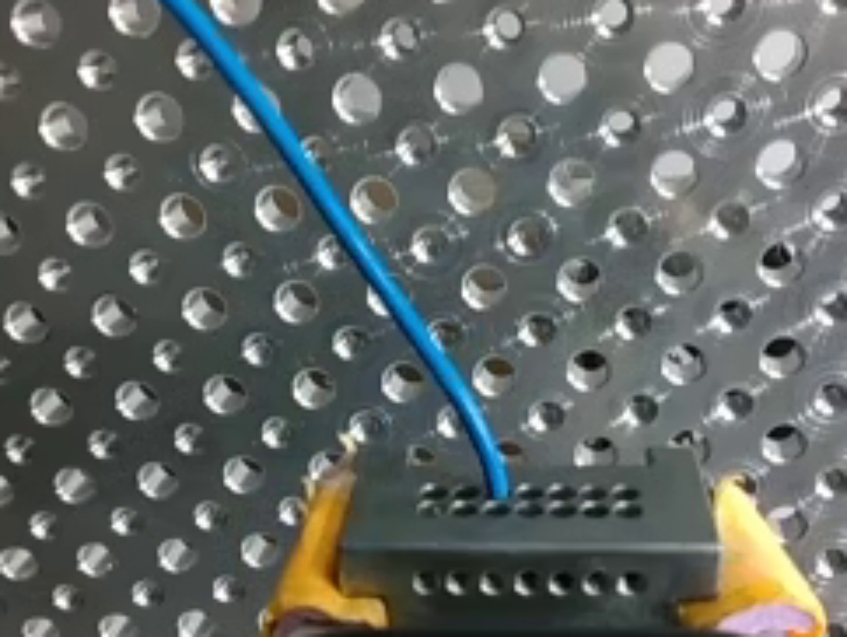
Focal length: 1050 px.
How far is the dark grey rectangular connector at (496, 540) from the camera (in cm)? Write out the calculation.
Actual span ≈ 4.1 cm
Opposite edges: (343, 545), (714, 535)
Span in pixels = sqrt((714 - 343)^2 + (545 - 535)^2) = 371 px
Distance from the camera = focal length * actual span / span in pixels = 1050 * 4.1 / 371 = 11.6 cm
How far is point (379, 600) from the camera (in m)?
0.118
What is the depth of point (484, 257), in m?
0.215
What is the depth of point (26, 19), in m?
0.205
